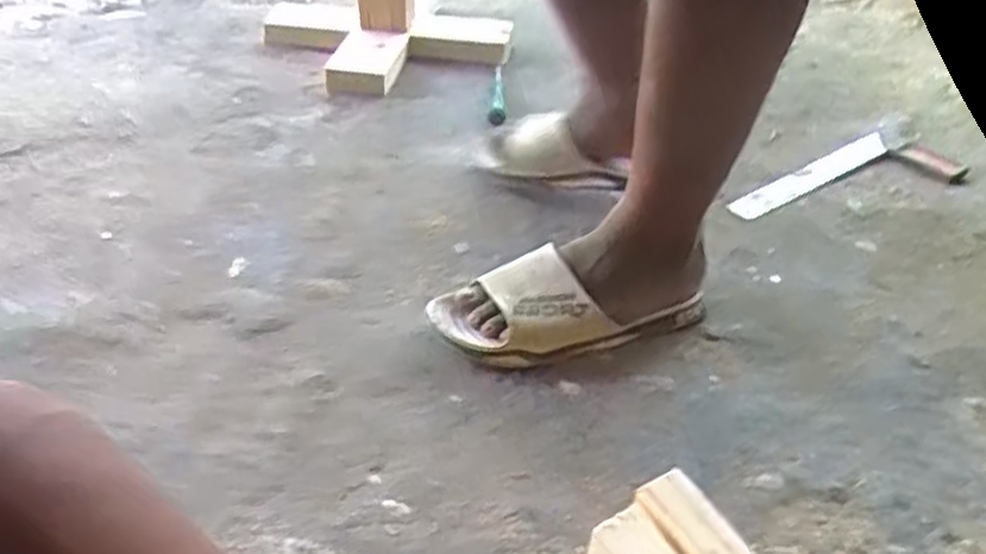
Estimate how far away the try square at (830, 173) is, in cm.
106.8
